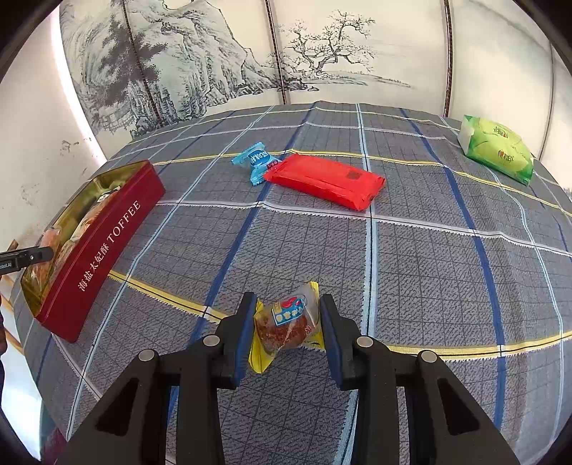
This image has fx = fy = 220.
### How far does the camera sit from pixel (440, 352)?
96 millimeters

### What's the depth of pixel (284, 112) in this frame?
419 millimeters

### If I'm looking through this camera, how far away is pixel (147, 212)?
231 millimeters

### How far are pixel (440, 352) and pixel (296, 321) from each other?
92 millimeters

